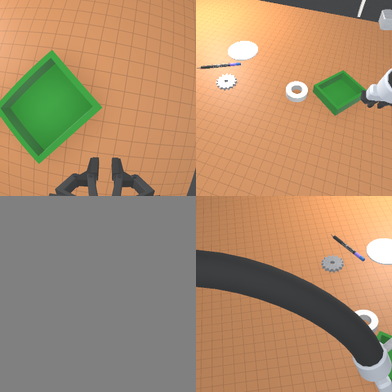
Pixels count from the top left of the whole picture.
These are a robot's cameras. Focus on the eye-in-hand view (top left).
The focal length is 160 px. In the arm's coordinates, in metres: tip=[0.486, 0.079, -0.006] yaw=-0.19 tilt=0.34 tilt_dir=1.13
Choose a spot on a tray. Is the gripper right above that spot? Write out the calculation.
Tray: pixel (47, 107)
Going straight down, the gripper lands at: (102, 149)
Offset right in the picture ≈ -0.080 m
Offset up in the picture ≈ 0.060 m
Picture right, in the arm's axes = (cos(yaw), sin(yaw)) = (cos(-0.19), sin(-0.19)) = (0.982, -0.189)
Picture up, in the arm's axes = (-sin(yaw), cos(yaw)) = (0.189, 0.982)
Move = offset right × picture right + offset up × picture up = -0.080 × (0.982, -0.189) + 0.060 × (0.189, 0.982) = (-0.067, 0.074) m
Target = tip + move = (0.486, 0.079) + (-0.067, 0.074) = (0.419, 0.153) m
Distance to move = √((-0.067)² + 0.074²) = 0.100 m
Lined up (within 0.02 m)? 0.100 ≥ 0.02, so no
